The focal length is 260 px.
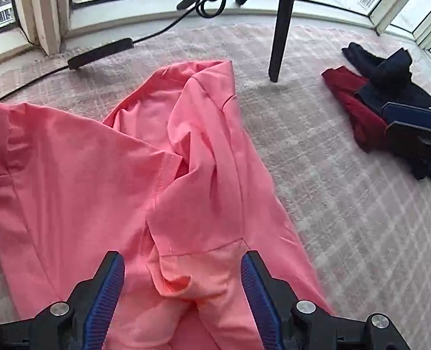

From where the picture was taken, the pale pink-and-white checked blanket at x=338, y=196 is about eleven inches away.
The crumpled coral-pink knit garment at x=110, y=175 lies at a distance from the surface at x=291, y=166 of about seven inches.
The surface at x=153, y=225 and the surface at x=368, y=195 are ten inches apart.
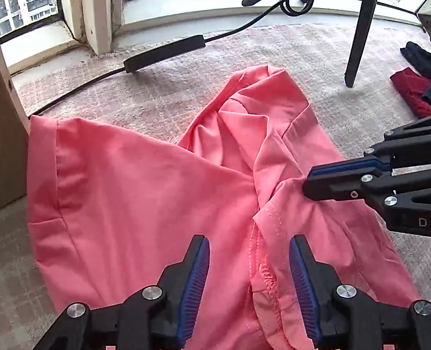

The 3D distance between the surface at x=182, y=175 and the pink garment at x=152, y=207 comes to one inch.
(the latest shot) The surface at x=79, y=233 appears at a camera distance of five inches.
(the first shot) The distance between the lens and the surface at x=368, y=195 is eleven inches.
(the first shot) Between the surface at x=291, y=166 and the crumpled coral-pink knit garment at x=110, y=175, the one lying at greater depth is the surface at x=291, y=166.
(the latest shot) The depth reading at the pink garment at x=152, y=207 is six inches.
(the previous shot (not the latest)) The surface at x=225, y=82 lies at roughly nine inches from the camera.
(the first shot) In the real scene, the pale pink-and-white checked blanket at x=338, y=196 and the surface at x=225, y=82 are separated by seven inches, point to point.
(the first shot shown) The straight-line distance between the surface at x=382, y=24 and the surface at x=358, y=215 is twenty-nine inches.
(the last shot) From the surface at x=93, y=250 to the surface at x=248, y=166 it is four inches.
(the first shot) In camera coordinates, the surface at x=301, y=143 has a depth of eleven inches.
